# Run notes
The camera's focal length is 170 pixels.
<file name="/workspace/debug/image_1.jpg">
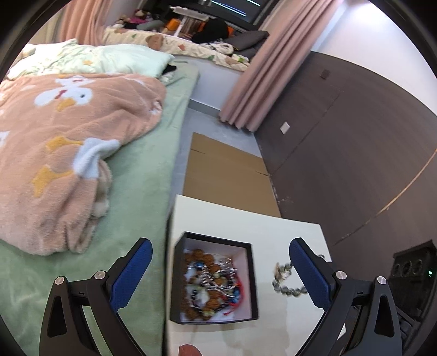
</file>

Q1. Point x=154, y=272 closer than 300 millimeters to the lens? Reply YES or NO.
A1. YES

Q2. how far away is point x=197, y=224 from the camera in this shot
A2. About 288 millimeters

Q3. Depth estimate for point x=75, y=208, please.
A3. About 157 millimeters

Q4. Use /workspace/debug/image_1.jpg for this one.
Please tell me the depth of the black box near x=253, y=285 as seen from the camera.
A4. About 200 millimeters

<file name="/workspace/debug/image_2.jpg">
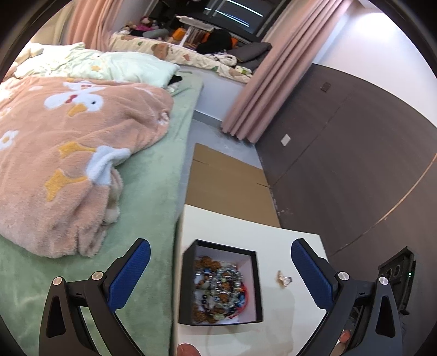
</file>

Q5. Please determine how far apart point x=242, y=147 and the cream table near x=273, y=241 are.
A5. About 1442 millimeters

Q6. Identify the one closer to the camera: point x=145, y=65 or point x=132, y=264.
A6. Point x=132, y=264

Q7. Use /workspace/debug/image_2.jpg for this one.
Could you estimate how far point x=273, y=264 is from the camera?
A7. About 322 millimeters

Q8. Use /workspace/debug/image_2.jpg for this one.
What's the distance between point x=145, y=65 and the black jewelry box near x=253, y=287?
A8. About 841 millimeters

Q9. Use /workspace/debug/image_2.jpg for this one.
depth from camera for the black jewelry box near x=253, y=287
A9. About 217 millimeters

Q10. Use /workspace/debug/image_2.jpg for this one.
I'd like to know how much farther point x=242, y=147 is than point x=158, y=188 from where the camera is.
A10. About 1374 millimeters

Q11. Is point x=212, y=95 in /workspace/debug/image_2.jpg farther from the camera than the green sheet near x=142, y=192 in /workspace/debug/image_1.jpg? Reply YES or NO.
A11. YES

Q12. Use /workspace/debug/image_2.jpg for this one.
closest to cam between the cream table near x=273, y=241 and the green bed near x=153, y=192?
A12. The green bed

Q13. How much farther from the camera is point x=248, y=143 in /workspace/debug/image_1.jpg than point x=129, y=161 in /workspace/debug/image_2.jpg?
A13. 1275 millimeters

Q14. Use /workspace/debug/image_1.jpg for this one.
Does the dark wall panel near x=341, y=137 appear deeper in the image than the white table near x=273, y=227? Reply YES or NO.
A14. YES

